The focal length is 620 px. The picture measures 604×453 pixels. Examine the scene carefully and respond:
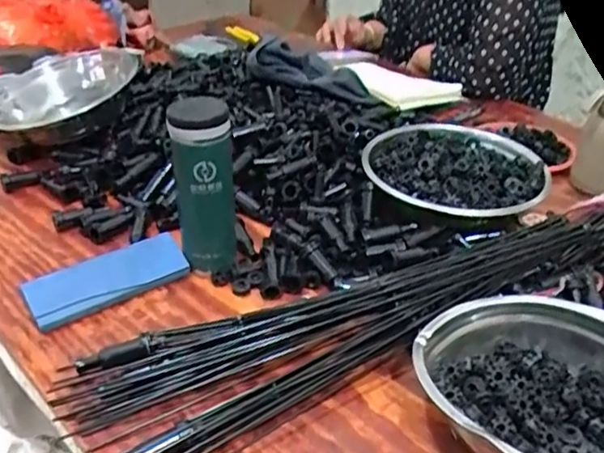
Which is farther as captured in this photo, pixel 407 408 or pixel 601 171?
pixel 601 171

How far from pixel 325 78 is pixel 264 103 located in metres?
0.10

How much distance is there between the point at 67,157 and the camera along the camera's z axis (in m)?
0.94

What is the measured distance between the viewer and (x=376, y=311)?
571mm

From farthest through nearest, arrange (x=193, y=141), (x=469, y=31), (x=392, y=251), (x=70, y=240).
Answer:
(x=469, y=31) → (x=70, y=240) → (x=392, y=251) → (x=193, y=141)

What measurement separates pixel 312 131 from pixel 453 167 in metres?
0.19

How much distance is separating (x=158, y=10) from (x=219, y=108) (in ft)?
2.73

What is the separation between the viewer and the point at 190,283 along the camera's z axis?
2.204ft

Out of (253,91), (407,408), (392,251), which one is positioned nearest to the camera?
(407,408)

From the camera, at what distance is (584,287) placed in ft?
2.02

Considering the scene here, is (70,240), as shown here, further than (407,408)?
Yes

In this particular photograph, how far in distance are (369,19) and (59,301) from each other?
1.05 m

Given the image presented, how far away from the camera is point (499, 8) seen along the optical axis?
42.13 inches

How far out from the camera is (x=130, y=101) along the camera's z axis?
0.90 m

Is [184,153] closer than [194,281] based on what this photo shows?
Yes

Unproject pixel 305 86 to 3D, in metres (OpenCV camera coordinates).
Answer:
(0.005, -0.204, 0.902)

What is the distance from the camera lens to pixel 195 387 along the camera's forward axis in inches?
21.00

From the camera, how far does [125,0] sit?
4.301 ft

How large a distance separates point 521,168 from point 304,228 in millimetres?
286

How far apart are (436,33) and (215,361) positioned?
0.92 m

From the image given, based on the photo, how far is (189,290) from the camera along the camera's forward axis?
67.1 centimetres

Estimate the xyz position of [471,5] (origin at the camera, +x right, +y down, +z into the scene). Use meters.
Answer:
(0.314, -0.410, 1.139)

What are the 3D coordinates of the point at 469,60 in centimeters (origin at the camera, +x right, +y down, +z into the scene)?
(30.2, -30.1, 111.5)
